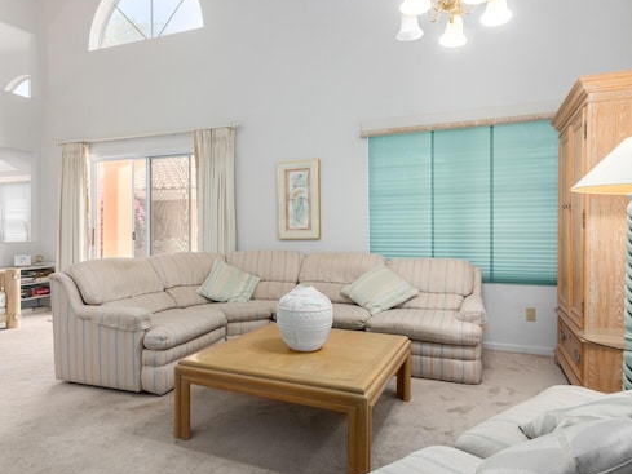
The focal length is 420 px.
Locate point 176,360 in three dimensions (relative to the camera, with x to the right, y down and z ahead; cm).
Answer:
(-98, 87, 293)

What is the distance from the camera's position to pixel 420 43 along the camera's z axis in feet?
13.3

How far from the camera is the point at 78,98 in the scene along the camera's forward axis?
5.79m

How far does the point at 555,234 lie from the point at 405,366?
80.5 inches

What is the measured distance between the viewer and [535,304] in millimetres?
3766

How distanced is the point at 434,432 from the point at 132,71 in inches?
212

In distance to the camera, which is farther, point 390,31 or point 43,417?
point 390,31

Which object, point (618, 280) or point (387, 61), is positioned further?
point (387, 61)

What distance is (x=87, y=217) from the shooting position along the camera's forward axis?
5742mm

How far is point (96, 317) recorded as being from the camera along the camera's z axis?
2.89 m

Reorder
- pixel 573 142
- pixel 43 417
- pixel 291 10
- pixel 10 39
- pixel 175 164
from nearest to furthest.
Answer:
pixel 43 417, pixel 573 142, pixel 291 10, pixel 175 164, pixel 10 39

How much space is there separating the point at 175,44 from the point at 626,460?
5671 mm

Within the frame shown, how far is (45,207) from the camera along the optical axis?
6063mm

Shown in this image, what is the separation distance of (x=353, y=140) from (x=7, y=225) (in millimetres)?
7774

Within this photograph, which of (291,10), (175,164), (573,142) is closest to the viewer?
(573,142)

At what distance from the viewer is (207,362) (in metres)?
2.13

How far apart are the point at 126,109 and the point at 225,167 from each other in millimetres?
1764

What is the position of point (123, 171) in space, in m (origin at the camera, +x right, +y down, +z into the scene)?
(-2.62, -0.89, 5.73)

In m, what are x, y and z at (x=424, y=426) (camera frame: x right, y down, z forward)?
(0.60, 1.05, 2.31)

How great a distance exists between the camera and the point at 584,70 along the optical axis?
3.61 metres

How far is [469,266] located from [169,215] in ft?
12.3

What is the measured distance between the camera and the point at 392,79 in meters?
4.18

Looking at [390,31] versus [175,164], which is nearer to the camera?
[390,31]
